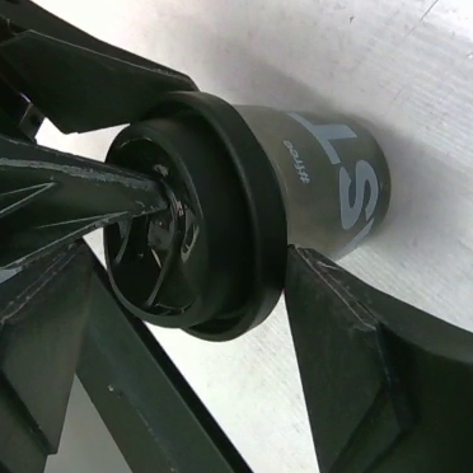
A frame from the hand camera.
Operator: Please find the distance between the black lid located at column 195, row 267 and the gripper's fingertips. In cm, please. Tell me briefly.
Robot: The gap is 1.2 cm.
